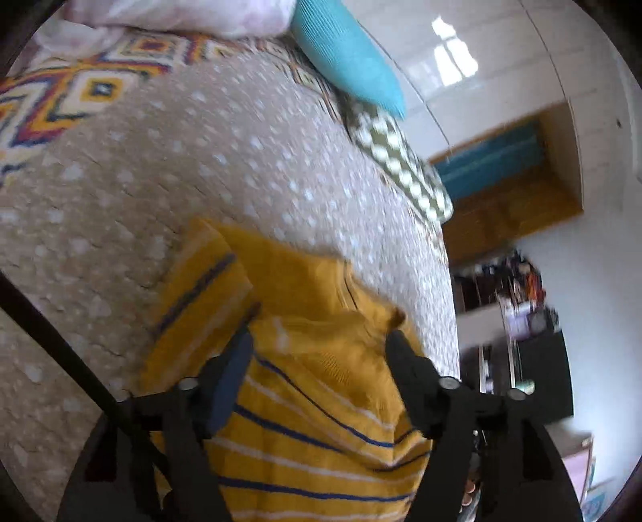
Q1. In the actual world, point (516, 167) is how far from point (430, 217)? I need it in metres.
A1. 2.97 metres

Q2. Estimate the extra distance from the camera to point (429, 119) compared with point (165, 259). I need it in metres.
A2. 1.45 metres

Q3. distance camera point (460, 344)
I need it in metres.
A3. 1.62 metres

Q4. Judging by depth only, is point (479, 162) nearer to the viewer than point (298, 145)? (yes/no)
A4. No

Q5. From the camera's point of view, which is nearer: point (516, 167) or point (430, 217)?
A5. Point (430, 217)

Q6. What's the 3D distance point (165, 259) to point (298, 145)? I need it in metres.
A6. 0.26 metres

